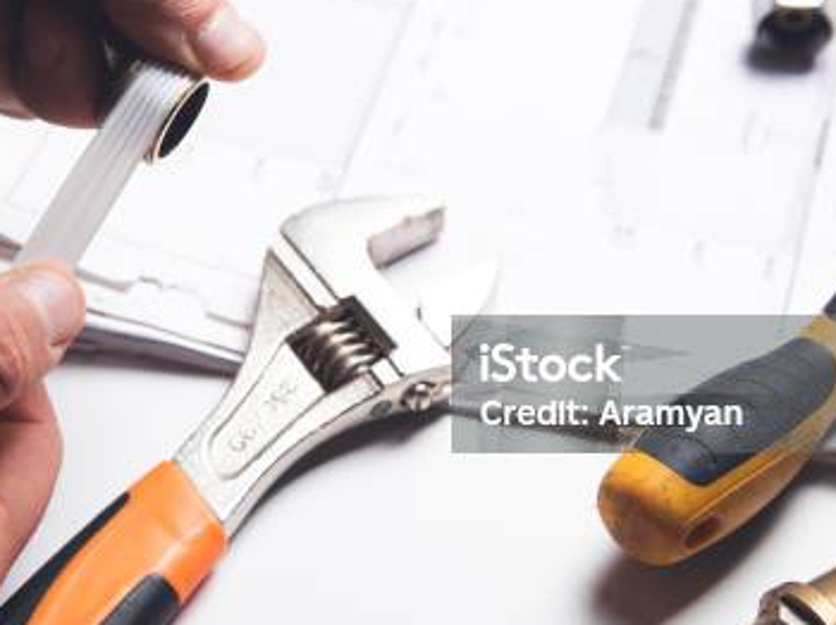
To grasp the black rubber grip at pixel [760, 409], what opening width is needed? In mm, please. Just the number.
21

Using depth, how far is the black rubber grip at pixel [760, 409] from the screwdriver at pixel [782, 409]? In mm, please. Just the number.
6

